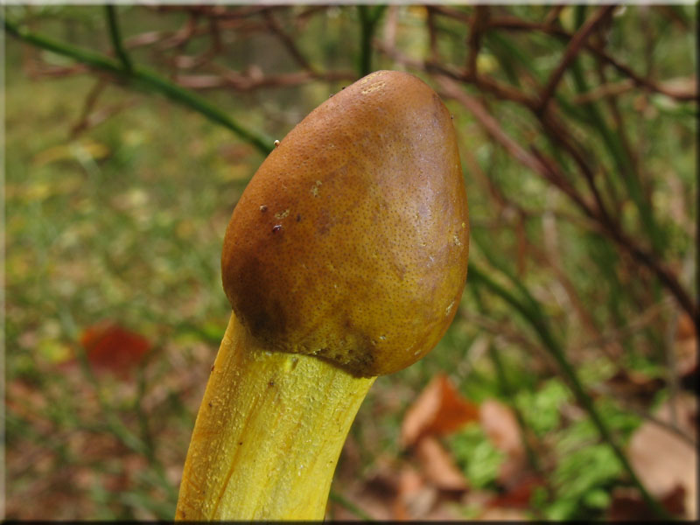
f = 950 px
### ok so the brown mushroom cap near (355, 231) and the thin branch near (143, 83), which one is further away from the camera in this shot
the thin branch

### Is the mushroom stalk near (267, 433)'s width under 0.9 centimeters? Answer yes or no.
no

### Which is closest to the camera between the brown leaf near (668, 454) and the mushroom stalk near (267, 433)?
the mushroom stalk

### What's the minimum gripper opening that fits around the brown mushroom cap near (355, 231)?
3.1 centimeters

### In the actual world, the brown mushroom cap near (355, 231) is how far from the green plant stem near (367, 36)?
6.8 centimeters

